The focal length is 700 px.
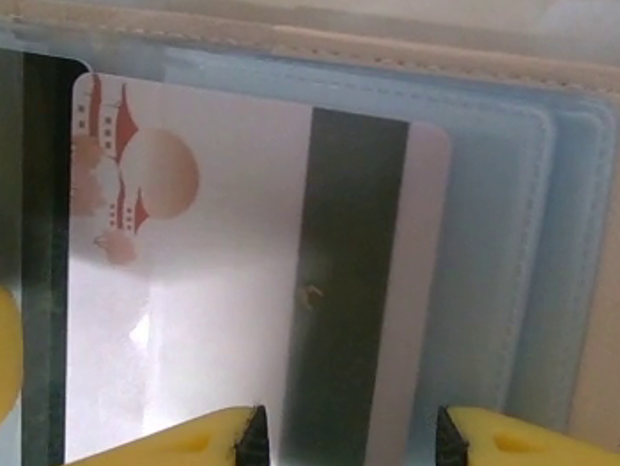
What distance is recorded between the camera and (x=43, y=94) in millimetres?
107

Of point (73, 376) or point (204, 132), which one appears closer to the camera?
point (204, 132)

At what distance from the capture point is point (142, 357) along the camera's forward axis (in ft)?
0.36

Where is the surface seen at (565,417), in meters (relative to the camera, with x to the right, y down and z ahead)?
(0.035, 0.025, 0.095)

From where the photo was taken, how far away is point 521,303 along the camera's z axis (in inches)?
3.54

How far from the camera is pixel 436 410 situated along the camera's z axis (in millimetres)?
96

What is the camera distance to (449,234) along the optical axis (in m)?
0.09

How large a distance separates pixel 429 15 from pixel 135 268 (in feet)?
0.18

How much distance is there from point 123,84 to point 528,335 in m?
0.07

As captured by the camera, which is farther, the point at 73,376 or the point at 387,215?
the point at 73,376

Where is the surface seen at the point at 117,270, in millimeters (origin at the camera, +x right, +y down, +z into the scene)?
(-29, 5, 108)

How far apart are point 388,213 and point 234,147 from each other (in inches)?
0.89

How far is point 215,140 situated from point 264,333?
0.03 m

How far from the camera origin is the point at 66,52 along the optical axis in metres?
0.10

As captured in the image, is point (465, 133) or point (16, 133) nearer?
point (465, 133)

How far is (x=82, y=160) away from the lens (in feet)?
0.34

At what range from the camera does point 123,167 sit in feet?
0.34

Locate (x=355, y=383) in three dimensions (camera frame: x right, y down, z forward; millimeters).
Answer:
(6, 21, 98)

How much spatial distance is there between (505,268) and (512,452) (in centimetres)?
2.3

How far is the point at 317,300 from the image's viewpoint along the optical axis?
0.10 meters
